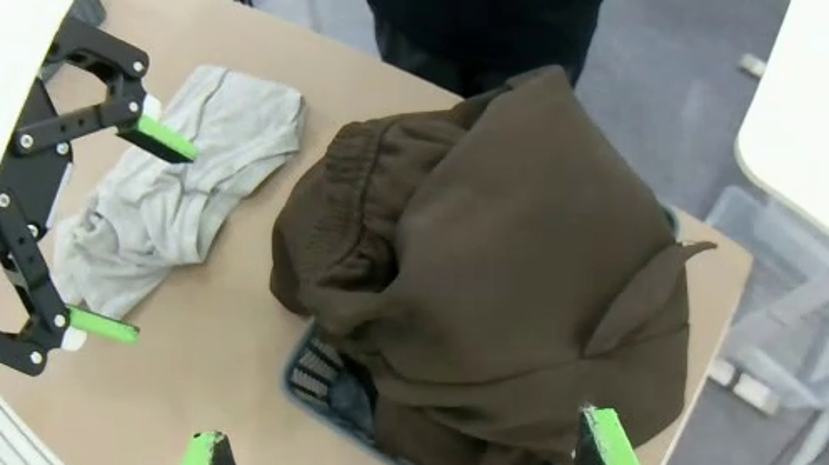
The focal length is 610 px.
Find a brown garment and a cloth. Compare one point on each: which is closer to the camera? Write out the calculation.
Brown garment: pixel (476, 249), depth: about 35.5 cm
Cloth: pixel (154, 215), depth: about 61.4 cm
Depths: 35.5 < 61.4
Closer: brown garment
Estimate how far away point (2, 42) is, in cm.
11.4
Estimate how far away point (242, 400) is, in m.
0.58
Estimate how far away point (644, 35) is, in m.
1.79
